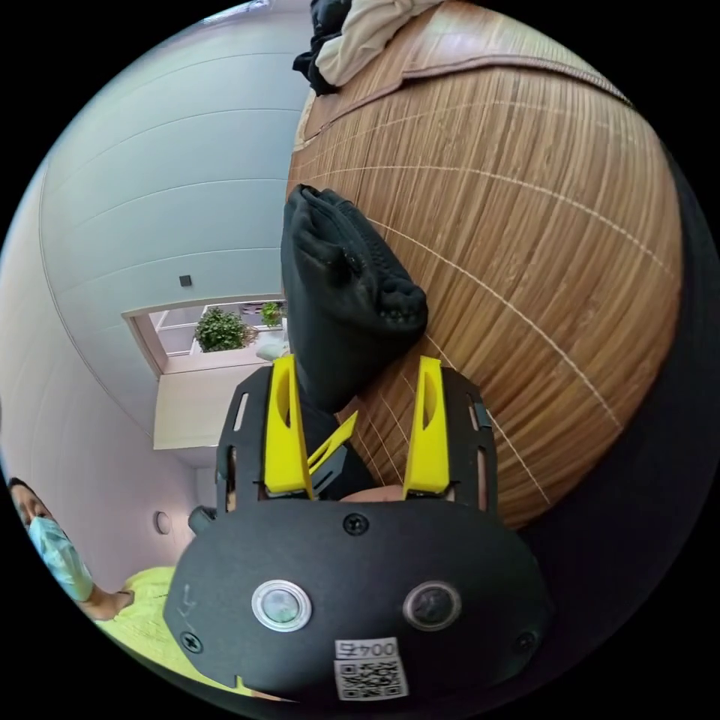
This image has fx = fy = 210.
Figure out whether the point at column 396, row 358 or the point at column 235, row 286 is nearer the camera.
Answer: the point at column 396, row 358
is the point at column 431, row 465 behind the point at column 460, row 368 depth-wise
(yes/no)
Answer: no
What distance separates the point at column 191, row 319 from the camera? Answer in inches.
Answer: 126.9 inches
